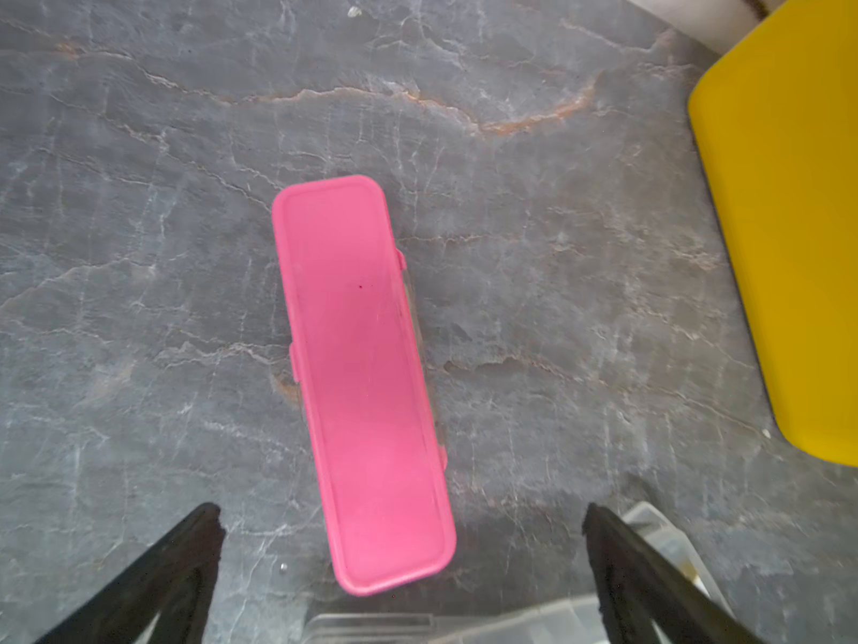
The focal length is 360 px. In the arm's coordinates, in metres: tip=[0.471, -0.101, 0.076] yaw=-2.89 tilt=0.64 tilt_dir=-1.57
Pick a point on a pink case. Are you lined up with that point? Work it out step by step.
Pink case: pixel (356, 365)
Going straight down, the gripper lands at: (382, 477)
Offset right in the picture: about -0.011 m
Offset up in the picture: about 0.039 m
Picture right, in the arm's axes = (cos(yaw), sin(yaw)) = (cos(-2.89), sin(-2.89)) = (-0.969, -0.249)
Picture up, in the arm's axes = (-sin(yaw), cos(yaw)) = (0.249, -0.969)
Move = offset right * picture right + offset up * picture up = -0.011 * (-0.969, -0.249) + 0.039 * (0.249, -0.969) = (0.020, -0.035) m
New position = tip + move = (0.471, -0.101) + (0.020, -0.035) = (0.491, -0.136) m
Distance to move = sqrt(0.020^2 + (-0.035)^2) = 0.040 m
Lined up (within 0.02 m)? 0.040 >= 0.02, so no
